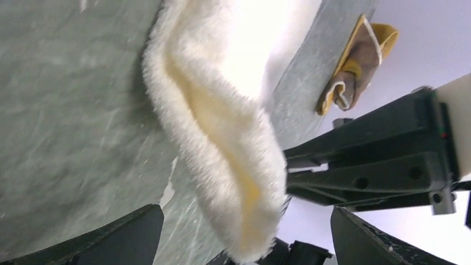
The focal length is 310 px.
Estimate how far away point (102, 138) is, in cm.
13.7
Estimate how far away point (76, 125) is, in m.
0.121
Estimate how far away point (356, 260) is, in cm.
10.9
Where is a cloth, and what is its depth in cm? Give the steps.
Position in the image: (373, 39)
Endpoints: (339, 107), (380, 24)
Apparent span = √((380 − 339)² + (107 − 24)²) = 93 px
Actual span ≈ 19.2 cm
Distance = focal length × actual span / apparent span = 310 × 19.2 / 93 = 64.0 cm
